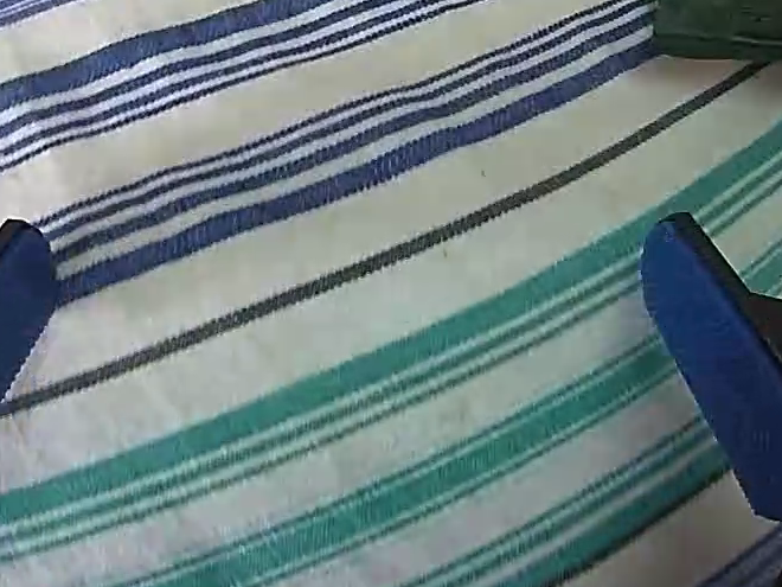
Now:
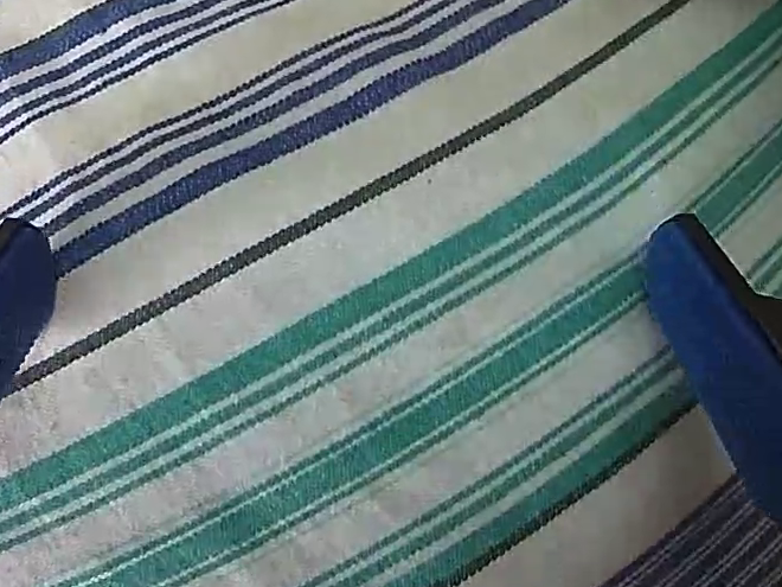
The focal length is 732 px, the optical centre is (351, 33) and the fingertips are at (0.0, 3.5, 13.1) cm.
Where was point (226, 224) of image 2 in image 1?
[235, 275]
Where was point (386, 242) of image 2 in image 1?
[396, 310]
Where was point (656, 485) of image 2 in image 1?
[639, 577]
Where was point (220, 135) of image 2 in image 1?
[239, 185]
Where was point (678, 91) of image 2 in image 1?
[705, 184]
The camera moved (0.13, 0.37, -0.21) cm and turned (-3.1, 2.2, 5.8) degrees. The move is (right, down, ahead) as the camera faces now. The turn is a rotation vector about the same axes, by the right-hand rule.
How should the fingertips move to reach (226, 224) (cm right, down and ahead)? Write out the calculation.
In image 1: (235, 275)
Lens distortion: too large to triangulate
Depth ≈ 11.6 cm
Right of the camera = (x − centre x) × depth / focal length = (226 − 351) × 11.6 / 732 = -2.0 cm
Down from the camera = (y − centre y) × depth / focal length = (224 − 33) × 11.6 / 732 = 3.0 cm
Offset = (right, down, depth) − fingertips = (-2.0, 3.0, 11.6) − (0.0, 3.5, 13.1) = (-2.0, -0.5, -1.5) cm
Between the fingers? maybe
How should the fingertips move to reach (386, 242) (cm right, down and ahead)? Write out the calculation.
In image 1: (396, 310)
Lens distortion: too large to triangulate
Depth ≈ 11.5 cm
Right of the camera = (x − centre x) × depth / focal length = (386 − 351) × 11.5 / 732 = 0.5 cm
Down from the camera = (y − centre y) × depth / focal length = (242 − 33) × 11.5 / 732 = 3.3 cm
Offset = (right, down, depth) − fingertips = (0.5, 3.3, 11.5) − (0.0, 3.5, 13.1) = (0.5, -0.2, -1.6) cm
Between the fingers? yes
